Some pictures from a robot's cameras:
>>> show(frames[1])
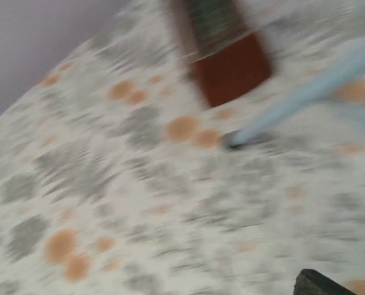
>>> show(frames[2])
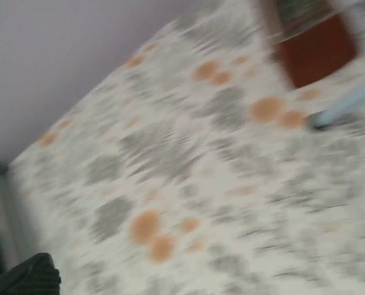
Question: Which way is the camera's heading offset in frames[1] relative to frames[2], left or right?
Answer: right

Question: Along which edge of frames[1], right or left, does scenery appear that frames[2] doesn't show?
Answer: right

